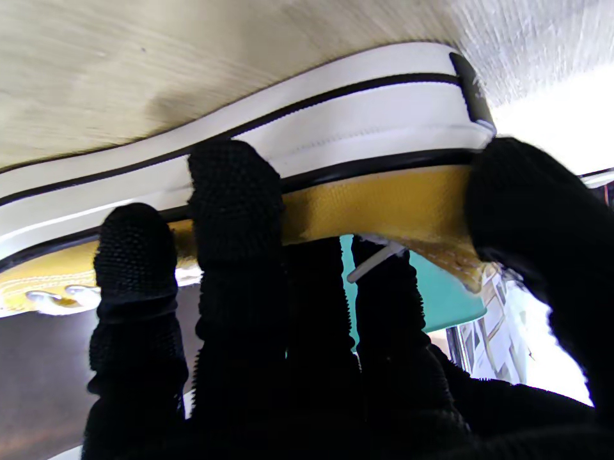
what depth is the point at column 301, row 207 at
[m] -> 0.088 meters
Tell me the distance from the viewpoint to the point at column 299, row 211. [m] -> 0.089 meters
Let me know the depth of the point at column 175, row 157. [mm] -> 101 millimeters
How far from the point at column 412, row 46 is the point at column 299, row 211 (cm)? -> 4.7 centimeters
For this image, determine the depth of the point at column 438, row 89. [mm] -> 81 millimeters
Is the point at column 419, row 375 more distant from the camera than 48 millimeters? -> Yes
